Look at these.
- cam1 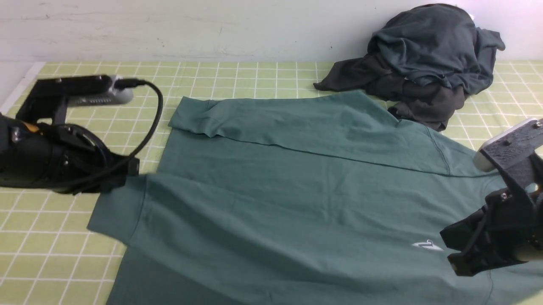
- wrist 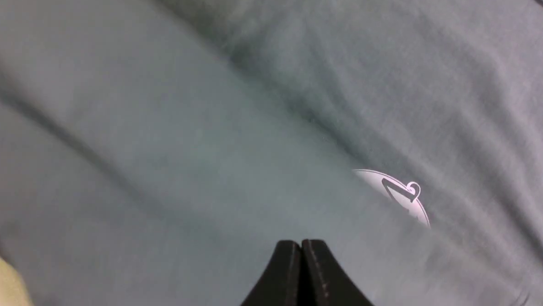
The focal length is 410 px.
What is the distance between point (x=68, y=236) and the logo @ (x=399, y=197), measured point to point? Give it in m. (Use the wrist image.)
0.203 m
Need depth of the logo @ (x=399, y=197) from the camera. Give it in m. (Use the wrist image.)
0.247 m
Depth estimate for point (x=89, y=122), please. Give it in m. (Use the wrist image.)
0.269 m
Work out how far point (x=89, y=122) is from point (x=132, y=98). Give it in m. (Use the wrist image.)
0.030 m
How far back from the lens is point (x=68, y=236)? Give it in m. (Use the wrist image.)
0.259 m
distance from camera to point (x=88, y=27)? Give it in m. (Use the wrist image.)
0.287 m
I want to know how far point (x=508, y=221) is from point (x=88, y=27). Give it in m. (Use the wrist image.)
0.293 m
